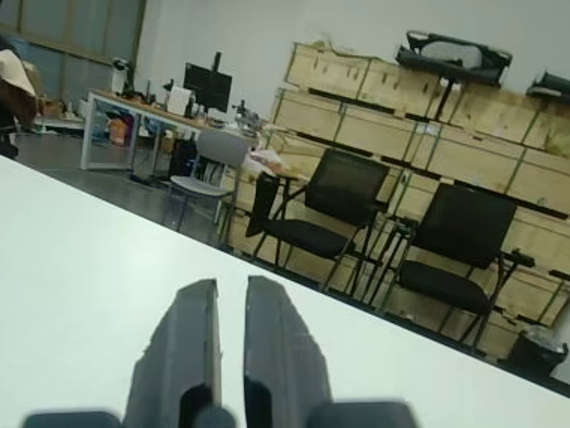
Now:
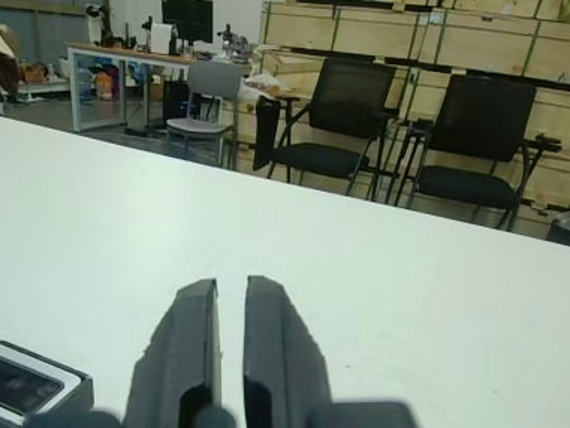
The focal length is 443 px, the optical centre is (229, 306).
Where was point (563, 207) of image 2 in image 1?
[531, 319]
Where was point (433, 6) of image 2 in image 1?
[430, 118]
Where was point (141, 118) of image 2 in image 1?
[148, 168]
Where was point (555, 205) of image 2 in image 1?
[525, 317]
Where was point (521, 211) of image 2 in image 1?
[492, 317]
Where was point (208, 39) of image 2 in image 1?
[223, 109]
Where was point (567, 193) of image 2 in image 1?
[537, 307]
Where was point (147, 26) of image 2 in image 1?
[168, 87]
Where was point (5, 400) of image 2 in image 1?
out of view
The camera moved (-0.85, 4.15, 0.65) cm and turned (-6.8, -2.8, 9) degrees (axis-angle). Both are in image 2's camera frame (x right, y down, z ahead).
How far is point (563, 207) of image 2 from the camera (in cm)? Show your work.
Match in image 1: (531, 319)
Lens distortion: small
With the camera's turn undone = (531, 319) rotated by (6.8, 2.8, -9) degrees = (561, 215)
Shift in y = 215 − 207 = 8 px, too small to triangulate
Estimated depth ≈ 235.8 cm
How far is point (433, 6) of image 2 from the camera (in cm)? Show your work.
Match in image 1: (430, 118)
Lens distortion: small
With the camera's turn undone = (430, 118) rotated by (6.8, 2.8, -9) degrees = (432, 13)
Shift in y = 13 − 6 = 7 px, too small to triangulate
Estimated depth ≈ 238.7 cm
